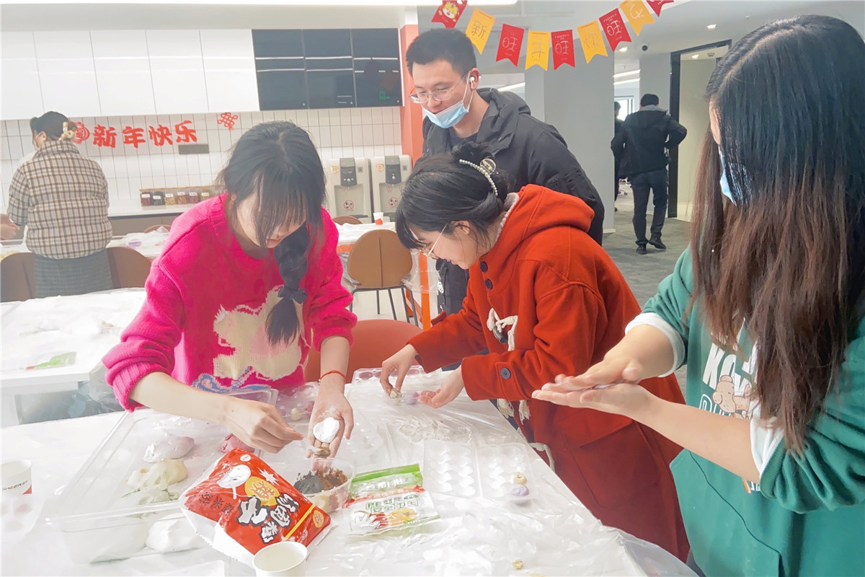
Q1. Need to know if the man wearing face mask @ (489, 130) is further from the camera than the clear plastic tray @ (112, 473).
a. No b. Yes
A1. b

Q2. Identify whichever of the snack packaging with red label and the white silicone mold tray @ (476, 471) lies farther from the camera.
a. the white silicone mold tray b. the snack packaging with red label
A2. a

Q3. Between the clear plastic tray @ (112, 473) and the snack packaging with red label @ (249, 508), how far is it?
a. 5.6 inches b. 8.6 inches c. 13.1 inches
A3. c

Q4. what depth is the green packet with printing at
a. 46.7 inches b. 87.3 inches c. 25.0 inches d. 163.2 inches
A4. a

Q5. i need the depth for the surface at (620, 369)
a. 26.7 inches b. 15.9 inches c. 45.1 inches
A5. c

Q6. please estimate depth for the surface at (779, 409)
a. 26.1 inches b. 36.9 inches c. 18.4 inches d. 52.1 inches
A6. b

